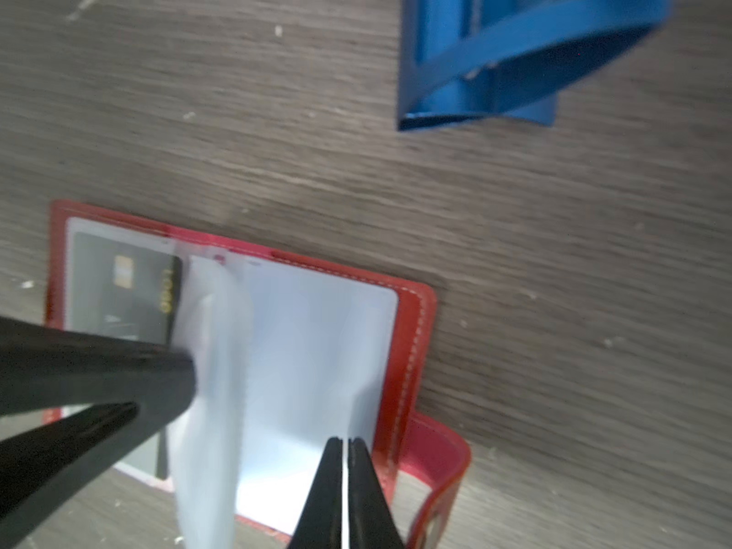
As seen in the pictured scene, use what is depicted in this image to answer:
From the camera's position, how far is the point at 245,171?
0.351 feet

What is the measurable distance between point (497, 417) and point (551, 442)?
17mm

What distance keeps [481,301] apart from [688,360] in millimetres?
55

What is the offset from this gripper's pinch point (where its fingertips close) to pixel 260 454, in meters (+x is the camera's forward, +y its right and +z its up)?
(0.018, -0.033, -0.011)

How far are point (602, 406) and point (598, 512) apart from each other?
0.032 m

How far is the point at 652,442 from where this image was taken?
0.093m

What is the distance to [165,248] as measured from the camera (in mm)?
106

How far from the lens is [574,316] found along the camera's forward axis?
9.3 centimetres

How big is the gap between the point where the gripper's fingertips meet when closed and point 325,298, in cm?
4.5

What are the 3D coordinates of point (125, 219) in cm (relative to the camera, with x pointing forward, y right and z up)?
(11.7, -9.6, 2.1)

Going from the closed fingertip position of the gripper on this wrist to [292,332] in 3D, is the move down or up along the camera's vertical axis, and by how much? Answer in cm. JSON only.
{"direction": "up", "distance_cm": 3.2}

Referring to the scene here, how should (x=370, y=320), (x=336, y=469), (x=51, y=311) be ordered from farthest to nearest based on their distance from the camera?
(x=51, y=311), (x=370, y=320), (x=336, y=469)

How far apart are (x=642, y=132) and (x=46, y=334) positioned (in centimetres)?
15.1

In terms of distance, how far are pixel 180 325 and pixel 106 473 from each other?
102 mm

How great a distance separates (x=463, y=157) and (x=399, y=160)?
0.019m

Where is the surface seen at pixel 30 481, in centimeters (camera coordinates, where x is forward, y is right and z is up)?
(6.3, -7.4, -4.3)

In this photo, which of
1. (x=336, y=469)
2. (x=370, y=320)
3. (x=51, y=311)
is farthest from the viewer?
(x=51, y=311)

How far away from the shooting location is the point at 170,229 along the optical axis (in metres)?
0.112

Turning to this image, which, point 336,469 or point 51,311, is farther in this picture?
point 51,311

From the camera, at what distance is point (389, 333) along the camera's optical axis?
9.9 centimetres

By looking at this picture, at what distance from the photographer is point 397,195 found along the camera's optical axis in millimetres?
98

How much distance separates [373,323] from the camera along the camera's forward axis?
99mm

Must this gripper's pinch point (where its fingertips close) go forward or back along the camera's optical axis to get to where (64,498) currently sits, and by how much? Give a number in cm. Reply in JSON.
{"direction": "back", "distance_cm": 2.4}

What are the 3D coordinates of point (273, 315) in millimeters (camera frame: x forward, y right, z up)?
(104, -32, -13)

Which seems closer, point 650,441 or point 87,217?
point 650,441

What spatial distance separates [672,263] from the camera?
0.284 feet

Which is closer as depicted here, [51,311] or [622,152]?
[622,152]
